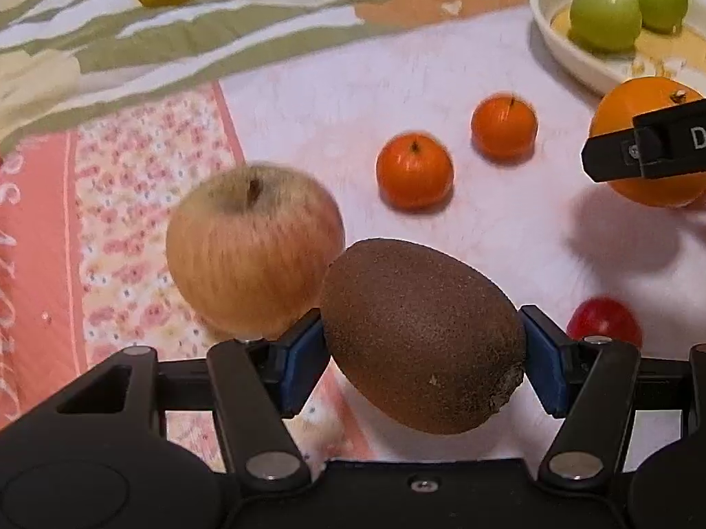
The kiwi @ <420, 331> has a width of 6.1 centimetres.
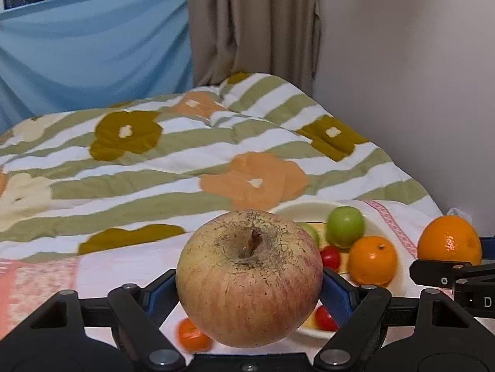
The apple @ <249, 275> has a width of 6.3 centimetres.
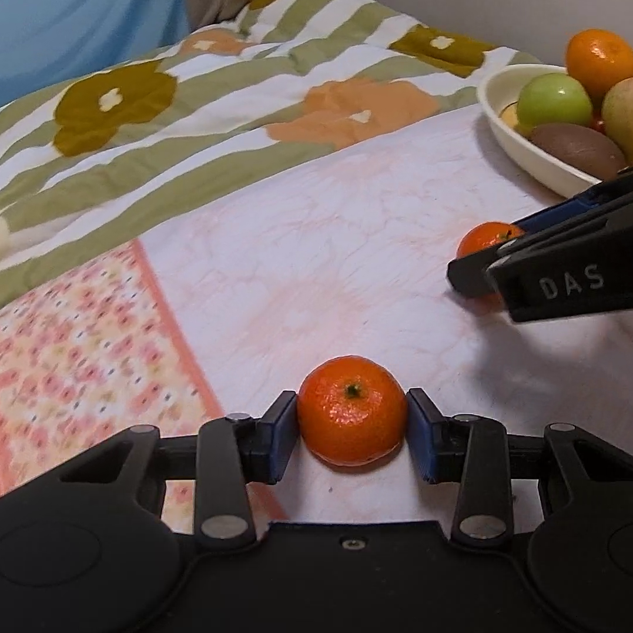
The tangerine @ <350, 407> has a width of 3.5 centimetres.
